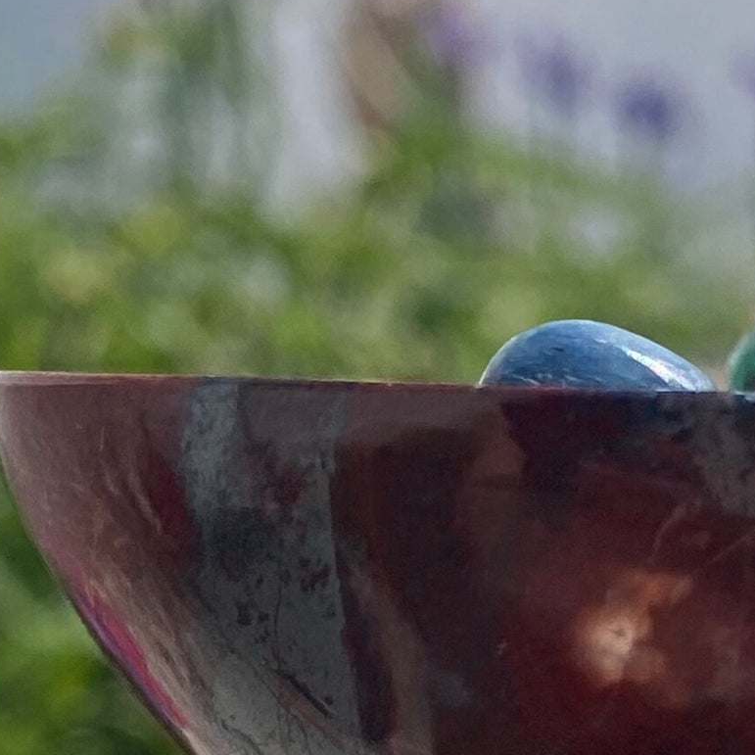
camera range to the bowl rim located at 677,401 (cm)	12.5
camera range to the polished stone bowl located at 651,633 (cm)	13.0
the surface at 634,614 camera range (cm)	13.0
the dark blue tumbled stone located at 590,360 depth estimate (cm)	14.0
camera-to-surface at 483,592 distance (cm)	13.1
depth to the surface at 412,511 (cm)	12.9
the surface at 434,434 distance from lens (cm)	12.8
